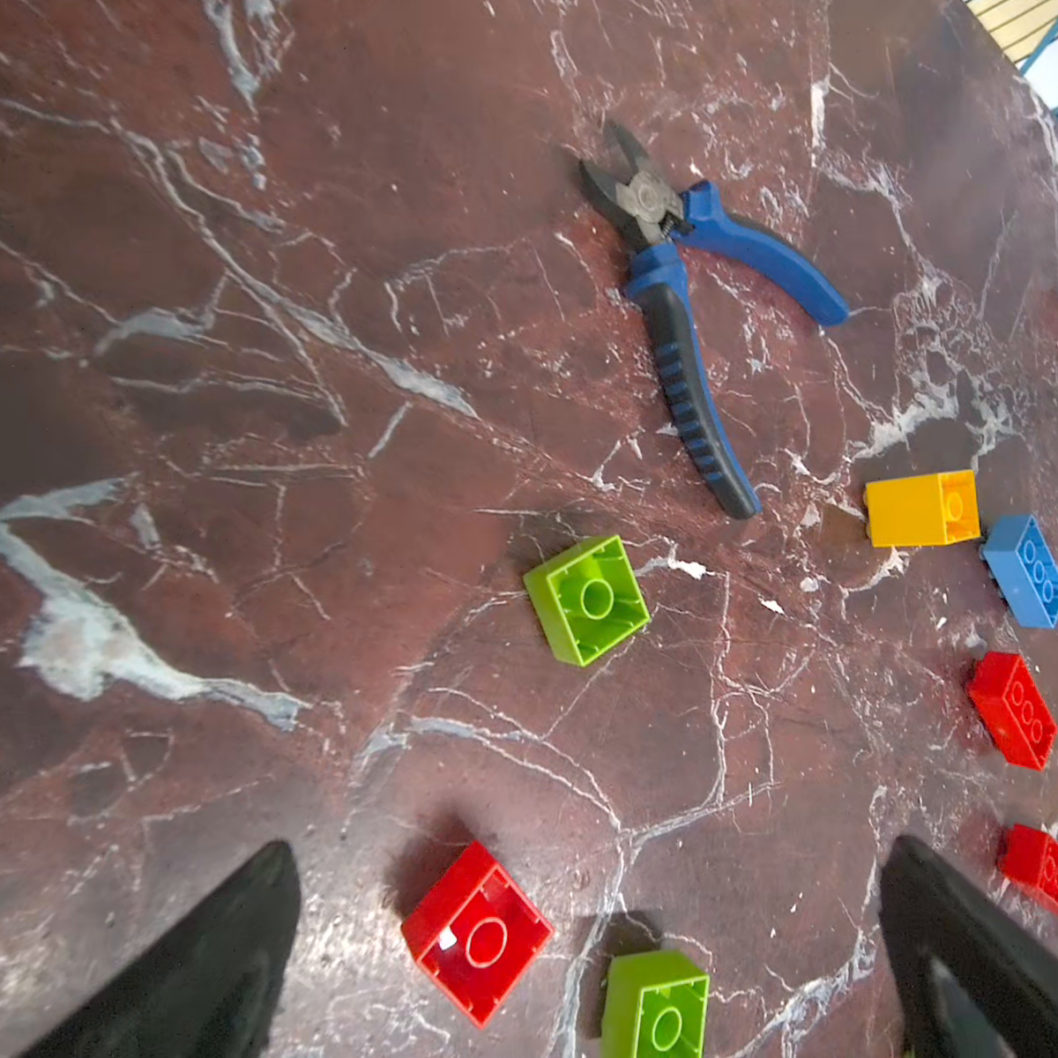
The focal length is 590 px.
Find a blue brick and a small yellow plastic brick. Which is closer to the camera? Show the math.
Blue brick: pixel (1017, 553), depth ≈ 35.7 cm
Small yellow plastic brick: pixel (923, 512), depth ≈ 29.3 cm
Depths: 29.3 < 35.7
Closer to the camera: small yellow plastic brick
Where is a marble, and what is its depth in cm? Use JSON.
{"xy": [200, 383], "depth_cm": 16.6}
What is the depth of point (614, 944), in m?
0.23
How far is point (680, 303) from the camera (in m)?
0.23
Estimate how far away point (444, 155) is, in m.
0.21
